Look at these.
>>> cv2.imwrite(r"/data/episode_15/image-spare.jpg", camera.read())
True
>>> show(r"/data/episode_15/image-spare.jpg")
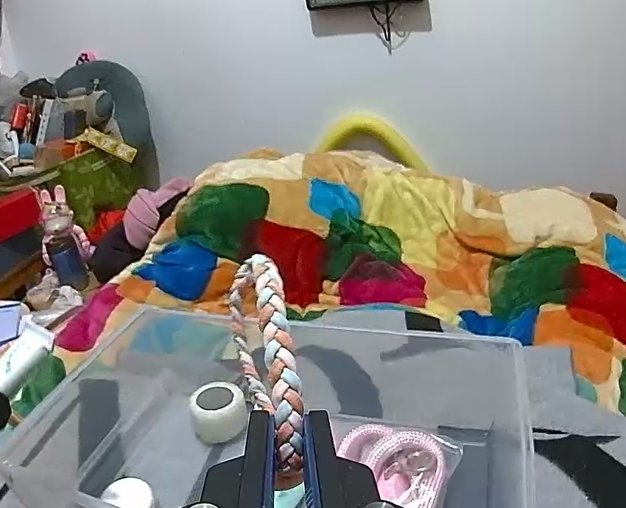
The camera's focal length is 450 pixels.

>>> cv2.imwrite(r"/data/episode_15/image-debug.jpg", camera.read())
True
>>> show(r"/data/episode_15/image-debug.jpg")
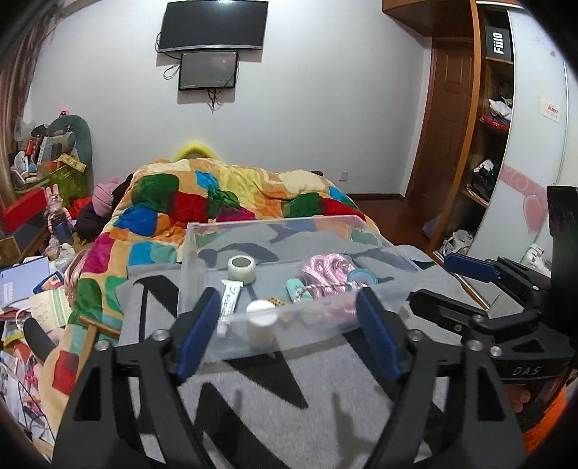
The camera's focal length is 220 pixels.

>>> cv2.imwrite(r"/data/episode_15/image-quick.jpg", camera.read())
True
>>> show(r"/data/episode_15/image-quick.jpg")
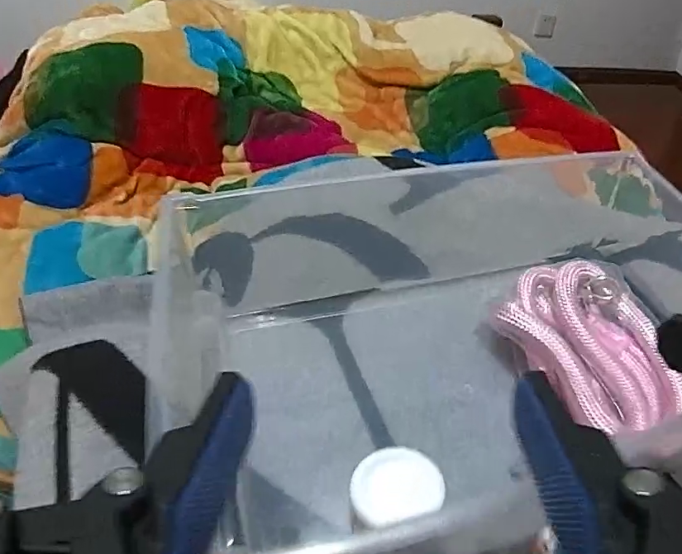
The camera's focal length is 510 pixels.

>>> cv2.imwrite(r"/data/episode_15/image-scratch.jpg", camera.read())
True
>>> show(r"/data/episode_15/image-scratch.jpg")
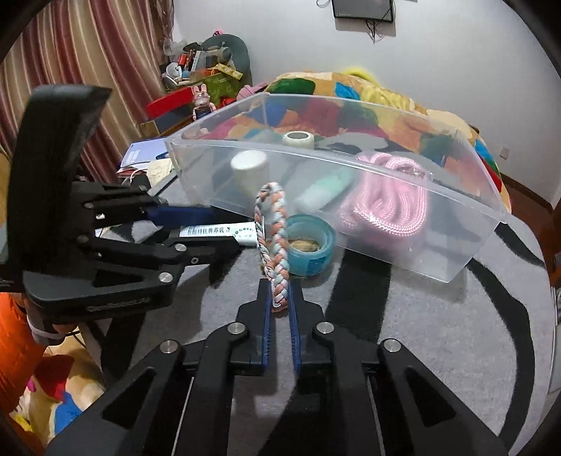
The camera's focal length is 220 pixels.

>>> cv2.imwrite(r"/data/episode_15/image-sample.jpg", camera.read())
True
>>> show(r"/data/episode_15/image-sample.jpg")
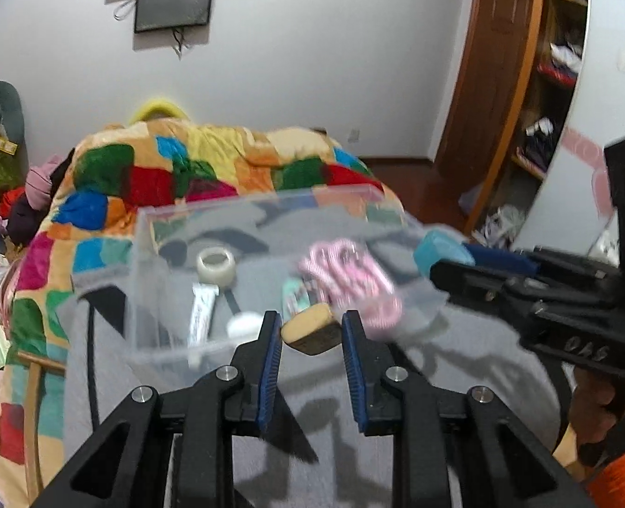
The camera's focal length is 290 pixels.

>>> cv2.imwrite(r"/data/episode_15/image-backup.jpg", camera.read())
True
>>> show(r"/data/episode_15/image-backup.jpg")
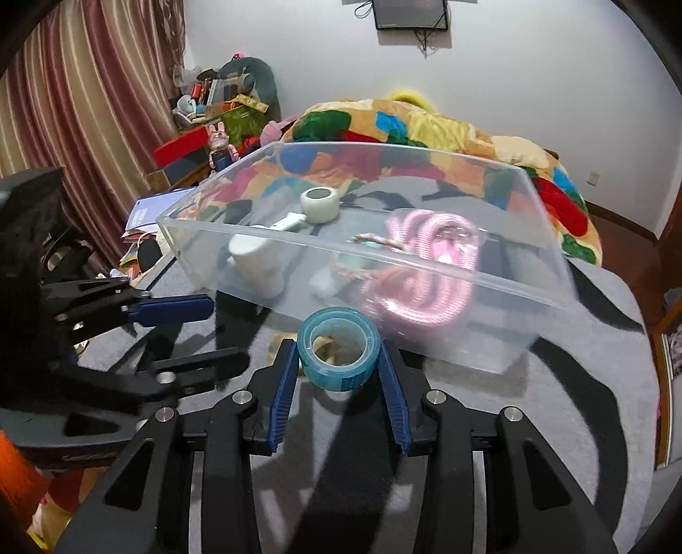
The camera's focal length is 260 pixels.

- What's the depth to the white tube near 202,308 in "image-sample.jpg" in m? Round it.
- 0.2 meters.
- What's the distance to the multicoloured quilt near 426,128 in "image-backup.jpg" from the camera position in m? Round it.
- 0.6 meters.
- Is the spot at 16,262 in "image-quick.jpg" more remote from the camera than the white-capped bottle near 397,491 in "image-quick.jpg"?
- Yep.
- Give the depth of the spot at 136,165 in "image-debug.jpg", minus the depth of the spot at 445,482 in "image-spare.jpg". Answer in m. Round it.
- 1.1 meters.
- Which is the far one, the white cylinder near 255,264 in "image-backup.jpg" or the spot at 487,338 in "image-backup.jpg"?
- The white cylinder near 255,264 in "image-backup.jpg".
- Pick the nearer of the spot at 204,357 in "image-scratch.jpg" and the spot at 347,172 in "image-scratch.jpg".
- The spot at 204,357 in "image-scratch.jpg".
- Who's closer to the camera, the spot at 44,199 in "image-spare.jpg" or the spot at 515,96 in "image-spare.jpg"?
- The spot at 44,199 in "image-spare.jpg".
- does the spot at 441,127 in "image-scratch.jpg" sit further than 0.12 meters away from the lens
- Yep.
